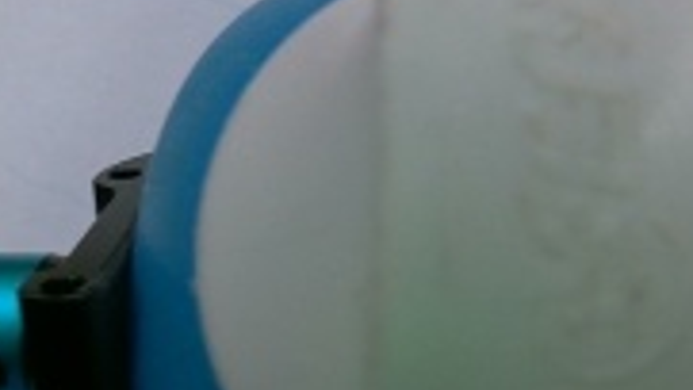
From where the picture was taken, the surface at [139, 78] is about 24 centimetres away.
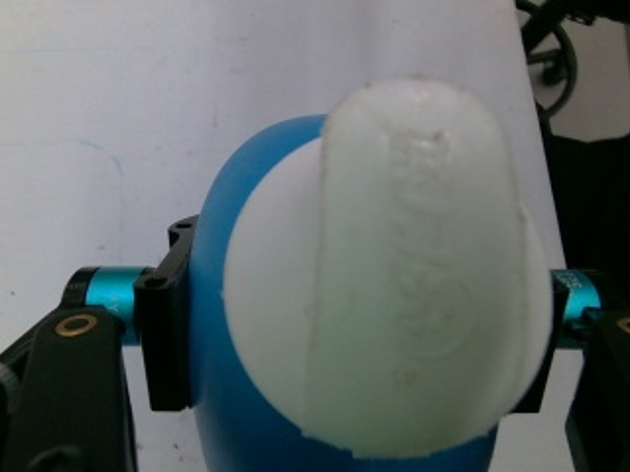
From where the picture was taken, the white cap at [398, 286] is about 6 centimetres away.
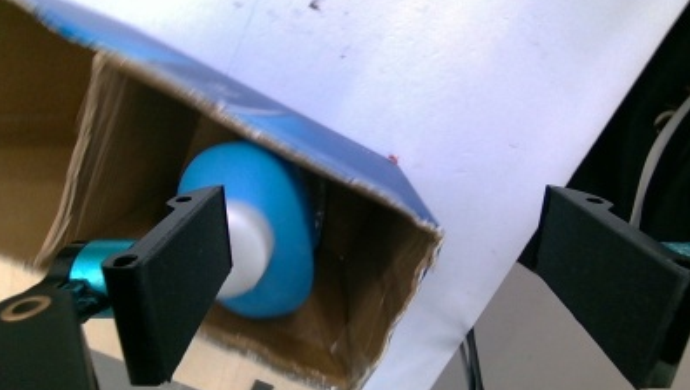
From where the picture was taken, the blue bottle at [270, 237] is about 14 centimetres away.
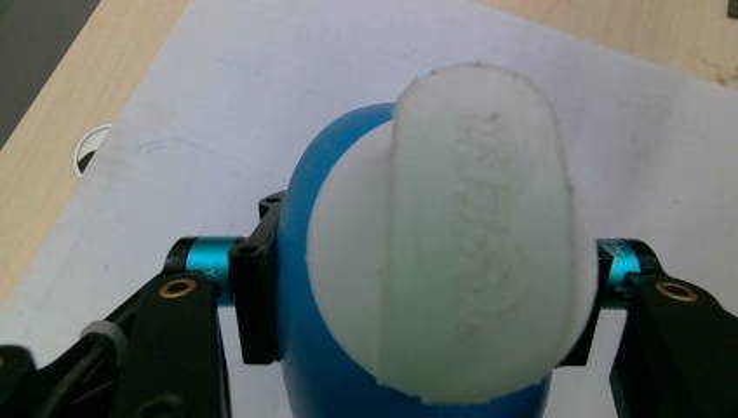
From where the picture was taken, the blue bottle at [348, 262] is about 7 centimetres away.
